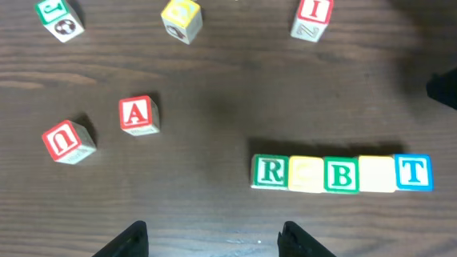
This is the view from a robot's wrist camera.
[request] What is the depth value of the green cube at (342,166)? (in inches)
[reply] approx. 8.9 in
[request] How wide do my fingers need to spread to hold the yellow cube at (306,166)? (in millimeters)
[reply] approx. 30 mm
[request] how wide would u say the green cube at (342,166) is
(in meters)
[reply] approx. 0.030 m
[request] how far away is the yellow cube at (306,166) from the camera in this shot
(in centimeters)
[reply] approx. 22.8 cm
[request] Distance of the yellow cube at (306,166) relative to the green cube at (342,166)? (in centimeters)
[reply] approx. 3.0 cm
